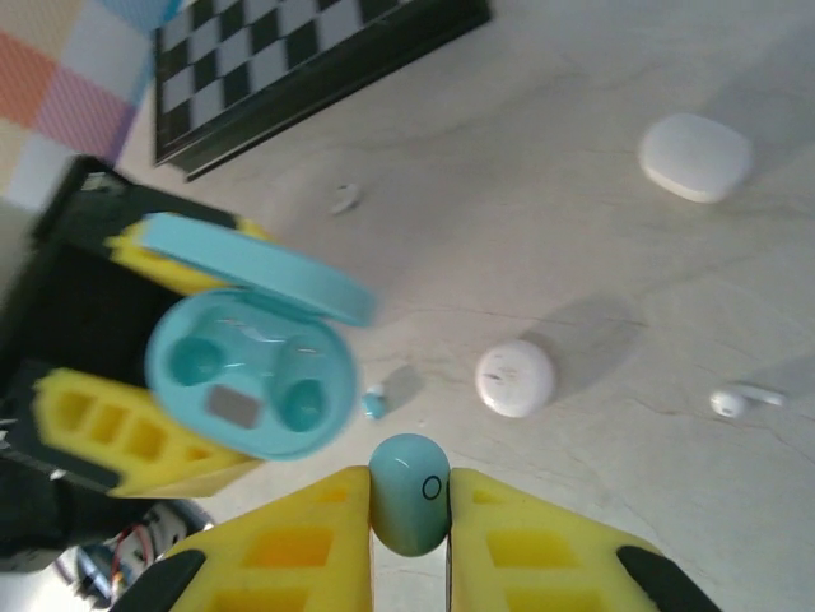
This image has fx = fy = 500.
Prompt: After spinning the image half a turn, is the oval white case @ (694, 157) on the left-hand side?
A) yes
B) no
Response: A

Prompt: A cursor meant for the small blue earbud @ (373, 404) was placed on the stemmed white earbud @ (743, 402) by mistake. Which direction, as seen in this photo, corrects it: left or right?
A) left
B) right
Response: A

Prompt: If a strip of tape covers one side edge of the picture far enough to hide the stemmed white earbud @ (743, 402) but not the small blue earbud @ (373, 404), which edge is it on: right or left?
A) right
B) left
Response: A

